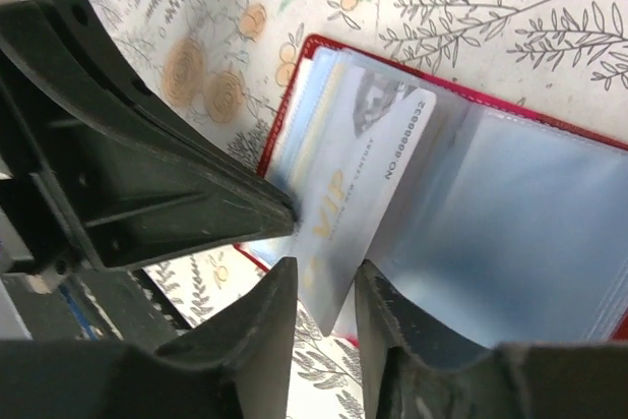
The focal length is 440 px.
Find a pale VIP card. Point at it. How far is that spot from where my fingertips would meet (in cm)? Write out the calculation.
Where the fingertips would meet: pixel (325, 270), depth ≈ 14.9 cm
Pale VIP card: pixel (381, 108), depth ≈ 15.2 cm
Ahead = object depth − fingertip depth = 15.2 − 14.9 = 0.3 cm
Right of the fingertips ≈ 2.0 cm
Down from the fingertips ≈ -5.5 cm
Total distance = √(ahead² + right² + down²) = √(0.3² + 2.0² + (-5.5)²) = 5.9 cm
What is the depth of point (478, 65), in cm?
15.1
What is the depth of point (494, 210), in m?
0.140
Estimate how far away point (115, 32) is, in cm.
29.4
